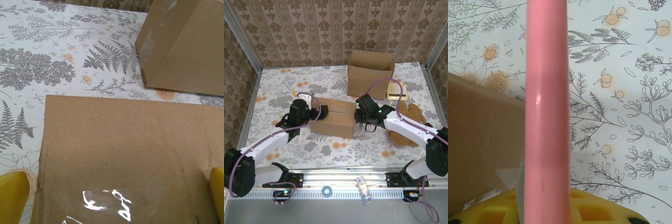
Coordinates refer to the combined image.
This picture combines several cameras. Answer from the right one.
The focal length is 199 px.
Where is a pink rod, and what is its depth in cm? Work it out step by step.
Position in the image: (548, 101)
Endpoints: (525, 121), (568, 121)
Apparent size = 568 − 525 = 43 px
True size ≈ 1.2 cm
Depth = focal length × true size / apparent size = 199 × 1.2 / 43 = 5.6 cm
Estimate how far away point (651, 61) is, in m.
0.185
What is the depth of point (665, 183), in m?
0.176
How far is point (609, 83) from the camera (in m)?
0.194
